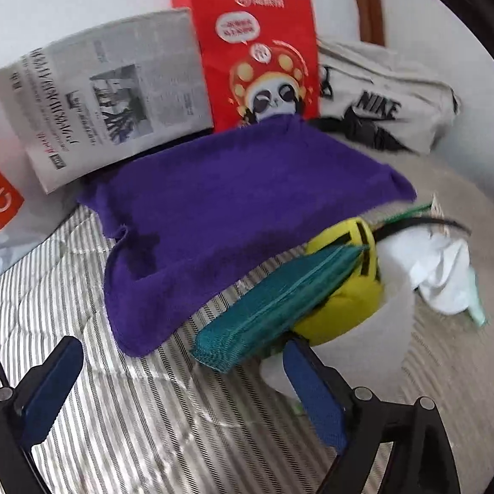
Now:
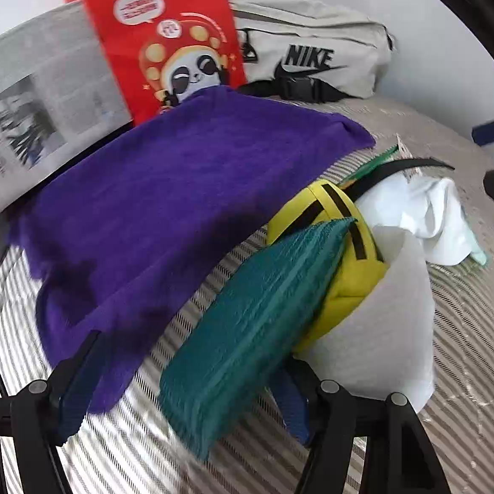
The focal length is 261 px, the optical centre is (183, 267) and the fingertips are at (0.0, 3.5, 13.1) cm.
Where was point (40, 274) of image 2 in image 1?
[116, 234]
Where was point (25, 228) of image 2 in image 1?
[102, 193]
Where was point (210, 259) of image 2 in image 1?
[254, 259]
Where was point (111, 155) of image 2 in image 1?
[188, 153]
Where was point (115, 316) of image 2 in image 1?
[170, 282]
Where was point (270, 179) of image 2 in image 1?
[318, 207]
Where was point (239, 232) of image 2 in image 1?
[282, 243]
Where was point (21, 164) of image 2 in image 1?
[110, 139]
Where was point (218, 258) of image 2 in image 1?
[262, 260]
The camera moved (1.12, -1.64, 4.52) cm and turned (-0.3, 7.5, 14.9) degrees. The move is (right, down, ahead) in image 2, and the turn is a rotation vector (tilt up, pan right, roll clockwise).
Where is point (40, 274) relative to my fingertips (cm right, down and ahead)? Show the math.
Match in image 1: (116, 234)
Lens distortion: too large to triangulate
Depth by eye ~ 18.2 cm
Right of the camera ~ -11.2 cm
Down from the camera ~ 0.6 cm
Offset = (right, down, depth) - fingertips = (-11.2, 0.6, 18.2) - (0.0, 3.5, 13.1) = (-11.2, -2.9, 5.1) cm
Between the fingers? no
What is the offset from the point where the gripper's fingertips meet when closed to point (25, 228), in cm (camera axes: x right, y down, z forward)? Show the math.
Match in image 1: (102, 193)
Lens distortion: too large to triangulate
Depth by eye ~ 23.8 cm
Right of the camera ~ -16.7 cm
Down from the camera ~ -4.2 cm
Offset = (right, down, depth) - fingertips = (-16.7, -4.2, 23.8) - (0.0, 3.5, 13.1) = (-16.7, -7.7, 10.7) cm
Between the fingers? no
